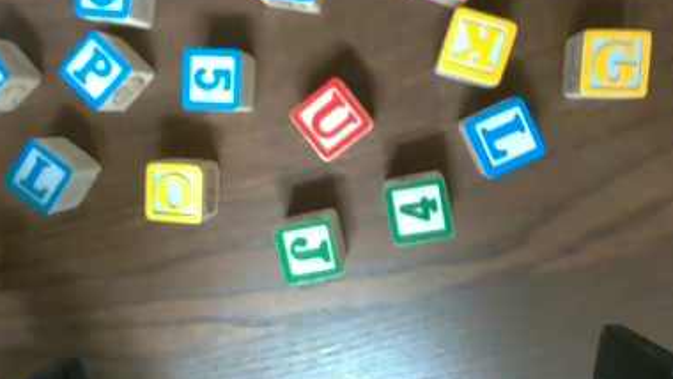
How far does the camera sit from pixel column 448, row 220? Measure in centimeters. Roughly is fine. Reply in plain English.

The z-distance from the camera to pixel column 448, row 220 is 28 cm.

How far does the camera sit from pixel column 475, row 73? Measure in centimeters. Roughly is fine. Reply in plain English.

The distance between the camera and pixel column 475, row 73 comes out to 27 cm.

Depth of pixel column 447, row 216 from the viewer? Measure in centimeters. Roughly is fine. Reply in plain English.

In camera coordinates, pixel column 447, row 216 has a depth of 28 cm.

